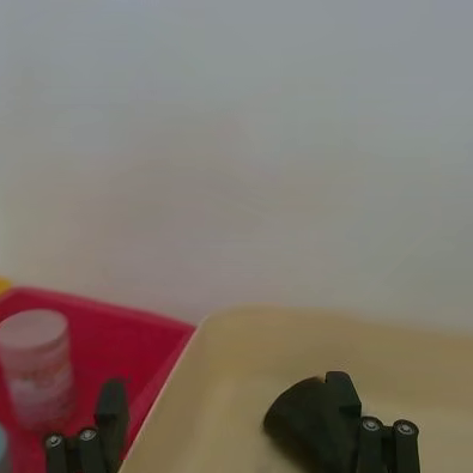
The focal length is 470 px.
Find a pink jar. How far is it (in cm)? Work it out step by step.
Pixel: (32, 338)
Edges: (29, 311), (40, 431)
Size in pixels = √((40 - 29)² + (431 - 311)²) = 121 px
Physical size ≈ 9.0 cm
Distance from the camera = focal length · physical size / size in pixels = 470 · 9.0 / 121 = 35.0 cm
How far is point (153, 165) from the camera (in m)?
0.41
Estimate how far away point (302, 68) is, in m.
0.34
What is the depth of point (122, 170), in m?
0.42
